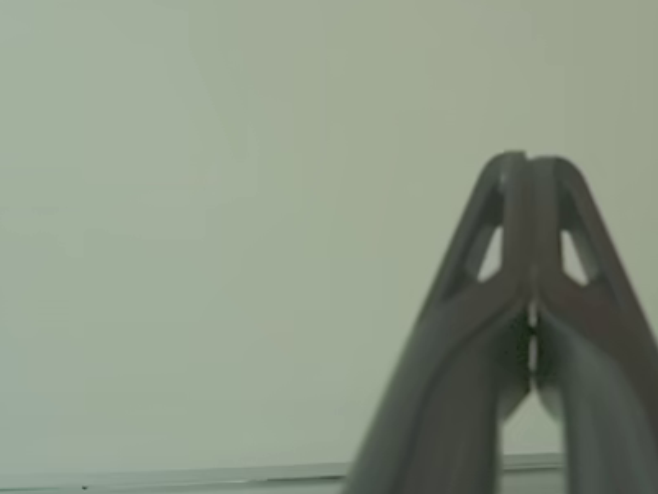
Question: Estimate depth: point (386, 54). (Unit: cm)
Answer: 76.4cm

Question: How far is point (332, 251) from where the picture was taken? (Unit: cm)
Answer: 91.4cm

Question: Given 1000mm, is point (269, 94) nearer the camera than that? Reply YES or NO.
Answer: YES

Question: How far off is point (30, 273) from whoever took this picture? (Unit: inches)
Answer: 38.4in

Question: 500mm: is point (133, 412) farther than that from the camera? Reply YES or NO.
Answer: YES

